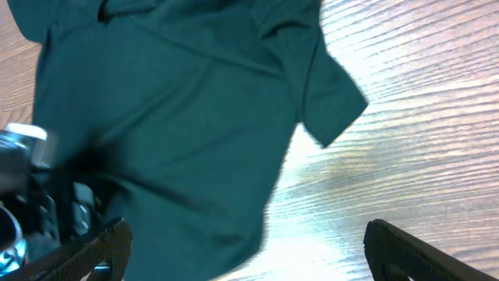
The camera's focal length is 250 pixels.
which direction should the robot hand go, and how much, to face the black garment located at x=182, y=82 straight on
A: 86 millimeters to the left, then 2 millimeters up
B: 86 millimeters to the right, then 2 millimeters up
Answer: A
After a 400 millimeters push forward along its pointing axis, is the end effector still shy of the black garment located at x=182, y=82?
A: Yes
B: No
Answer: B
